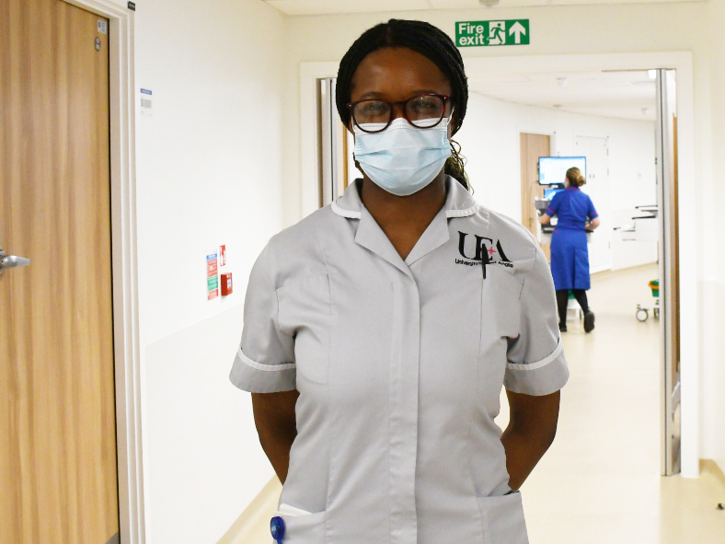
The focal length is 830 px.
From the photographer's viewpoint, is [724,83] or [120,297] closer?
[120,297]

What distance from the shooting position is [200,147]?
3.26 m

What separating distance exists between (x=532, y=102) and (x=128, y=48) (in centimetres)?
808

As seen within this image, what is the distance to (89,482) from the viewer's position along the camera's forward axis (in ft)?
8.54

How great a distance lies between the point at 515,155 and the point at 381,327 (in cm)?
907

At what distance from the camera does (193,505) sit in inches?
127

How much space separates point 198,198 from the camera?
3253mm

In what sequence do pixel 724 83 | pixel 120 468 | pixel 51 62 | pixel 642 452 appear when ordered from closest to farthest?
pixel 51 62, pixel 120 468, pixel 724 83, pixel 642 452

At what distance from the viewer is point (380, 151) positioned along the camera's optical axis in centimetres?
136

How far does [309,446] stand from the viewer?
4.15 ft

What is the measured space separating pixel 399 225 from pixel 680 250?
3173 mm

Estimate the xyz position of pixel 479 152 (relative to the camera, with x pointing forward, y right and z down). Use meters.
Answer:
(8.80, 1.26, -1.29)

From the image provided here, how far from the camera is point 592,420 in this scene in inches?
205

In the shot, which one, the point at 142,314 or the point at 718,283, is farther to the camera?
the point at 718,283

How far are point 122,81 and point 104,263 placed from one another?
573mm

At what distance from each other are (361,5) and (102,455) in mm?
2478

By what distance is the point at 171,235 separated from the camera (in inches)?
119

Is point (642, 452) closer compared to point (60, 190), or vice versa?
point (60, 190)

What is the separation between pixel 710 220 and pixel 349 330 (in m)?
3.32

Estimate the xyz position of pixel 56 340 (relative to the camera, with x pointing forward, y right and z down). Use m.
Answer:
(2.39, -0.85, 0.19)

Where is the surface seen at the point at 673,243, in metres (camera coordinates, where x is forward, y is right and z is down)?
(4.10, 1.58, -0.14)

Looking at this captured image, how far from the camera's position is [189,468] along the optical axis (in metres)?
3.21

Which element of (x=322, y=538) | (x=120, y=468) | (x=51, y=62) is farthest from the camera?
(x=120, y=468)
